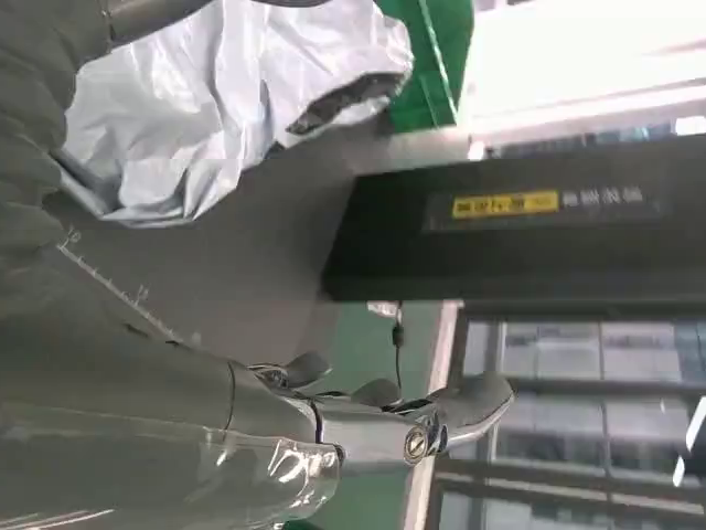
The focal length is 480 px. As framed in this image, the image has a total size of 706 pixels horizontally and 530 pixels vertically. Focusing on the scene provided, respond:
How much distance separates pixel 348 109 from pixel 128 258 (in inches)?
6.86

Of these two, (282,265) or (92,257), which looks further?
(282,265)

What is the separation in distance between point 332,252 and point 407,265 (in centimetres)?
8.2

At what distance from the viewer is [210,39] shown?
244mm

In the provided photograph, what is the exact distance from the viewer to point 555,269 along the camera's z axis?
0.350 metres

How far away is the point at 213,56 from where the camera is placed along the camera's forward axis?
246 millimetres

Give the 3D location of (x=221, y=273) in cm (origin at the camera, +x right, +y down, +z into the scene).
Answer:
(-8.7, 0.6, 32.3)

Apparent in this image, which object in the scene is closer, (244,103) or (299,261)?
(244,103)

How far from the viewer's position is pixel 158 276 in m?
0.276

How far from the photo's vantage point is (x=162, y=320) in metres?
0.280

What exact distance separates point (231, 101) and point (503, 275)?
0.232 metres

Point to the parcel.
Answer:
(215, 101)

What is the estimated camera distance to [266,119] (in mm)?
297

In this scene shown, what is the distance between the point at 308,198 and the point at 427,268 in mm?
121

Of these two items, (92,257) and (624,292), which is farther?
(624,292)

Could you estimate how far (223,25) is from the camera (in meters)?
0.243

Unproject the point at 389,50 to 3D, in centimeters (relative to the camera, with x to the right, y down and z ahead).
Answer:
(2.6, -14.9, 33.1)

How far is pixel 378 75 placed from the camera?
1.101 feet
